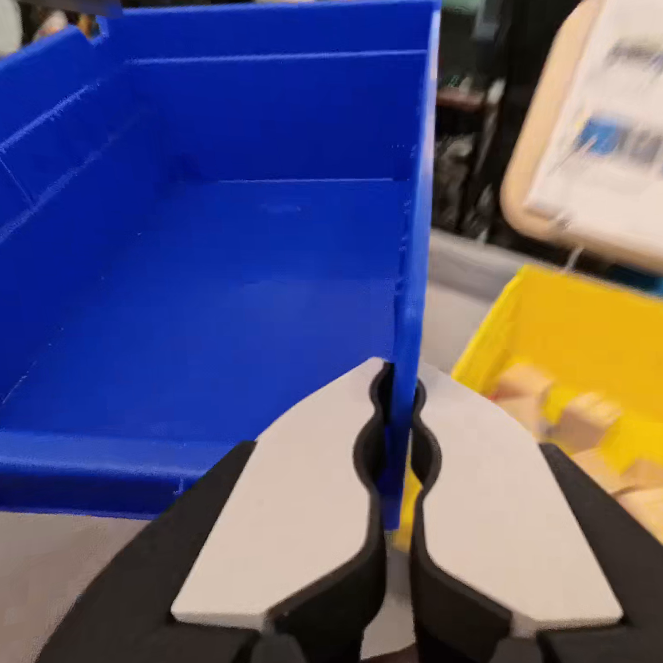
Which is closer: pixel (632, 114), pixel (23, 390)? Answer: pixel (23, 390)
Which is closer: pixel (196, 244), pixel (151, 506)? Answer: pixel (151, 506)
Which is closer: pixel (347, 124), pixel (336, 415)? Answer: pixel (336, 415)
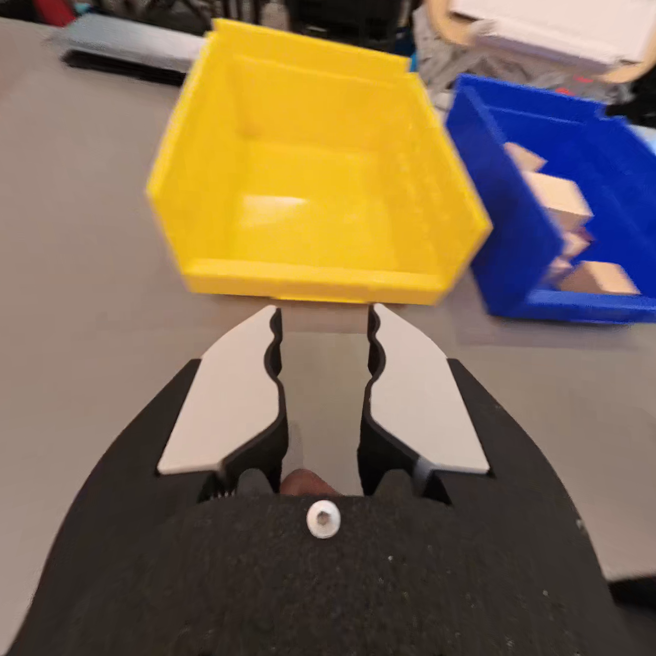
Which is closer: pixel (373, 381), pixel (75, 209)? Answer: pixel (373, 381)
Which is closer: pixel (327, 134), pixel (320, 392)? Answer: pixel (320, 392)
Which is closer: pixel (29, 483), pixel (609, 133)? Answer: pixel (29, 483)
